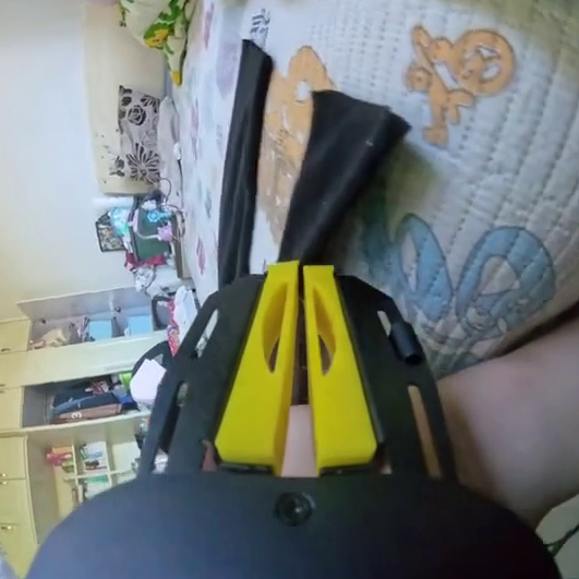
nearer to lens (the spot at pixel (85, 338) / the spot at pixel (470, 317)): spot at pixel (470, 317)
depth to the spot at pixel (430, 154) (m): 0.13
farther from viewpoint the spot at pixel (91, 41) vs the spot at pixel (486, 122): spot at pixel (91, 41)
the spot at pixel (63, 121) camera range (m): 1.72
line length the spot at pixel (91, 41) to the spot at pixel (430, 154) (m): 2.43
range to the spot at pixel (106, 109) (m): 1.73
